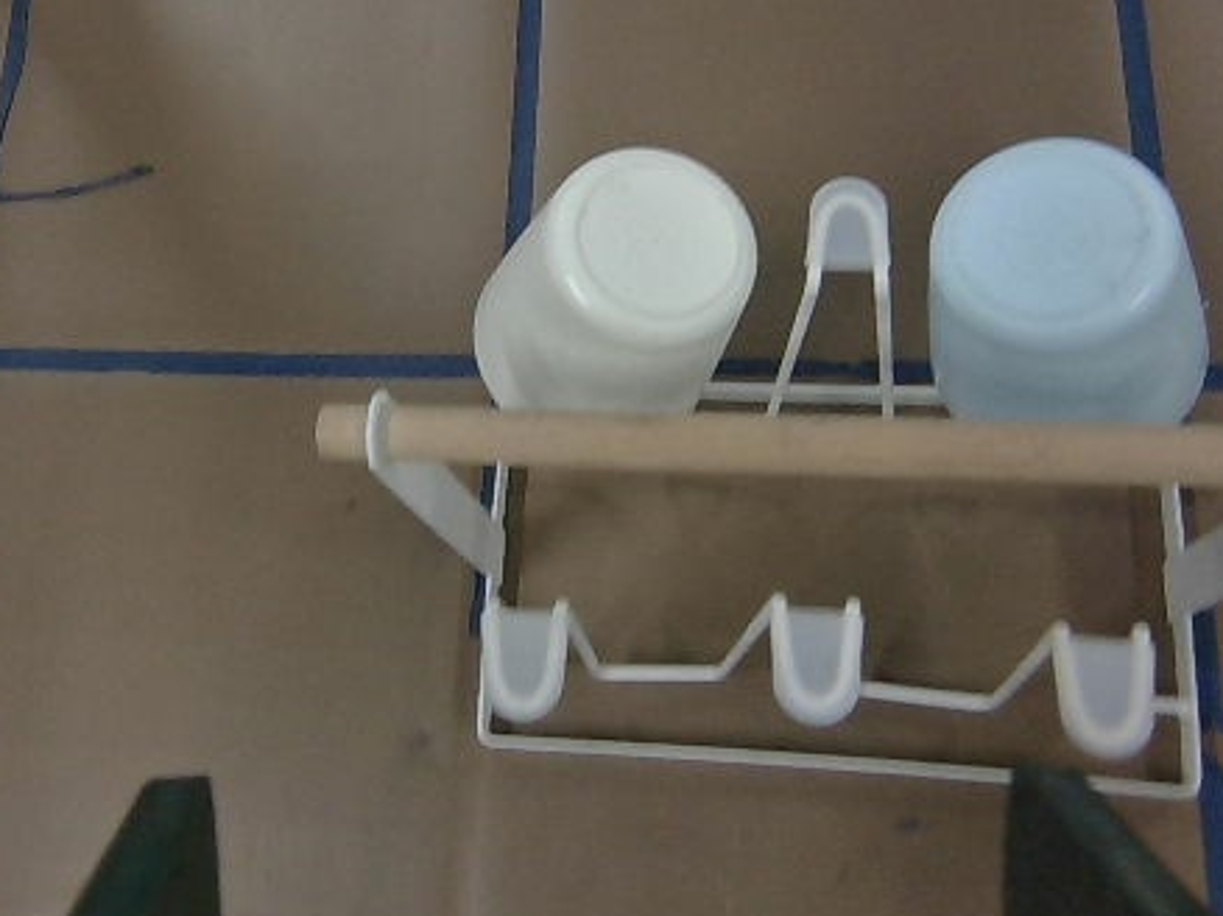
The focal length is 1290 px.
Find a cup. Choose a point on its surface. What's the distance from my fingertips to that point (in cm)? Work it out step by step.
Where the fingertips would meet: pixel (605, 810), depth: about 16.0 cm
Cup: pixel (610, 305), depth: about 32.3 cm
Forward = object depth - fingertip depth = 32.3 - 16.0 = 16.3 cm
Right of the fingertips: about 1.2 cm
Down from the fingertips: about -6.5 cm
Distance = sqrt(forward^2 + right^2 + down^2) = sqrt(16.3^2 + 1.2^2 + (-6.5)^2) = 17.6 cm
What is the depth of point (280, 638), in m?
0.475
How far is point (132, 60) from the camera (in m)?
0.575
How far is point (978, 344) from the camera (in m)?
0.342
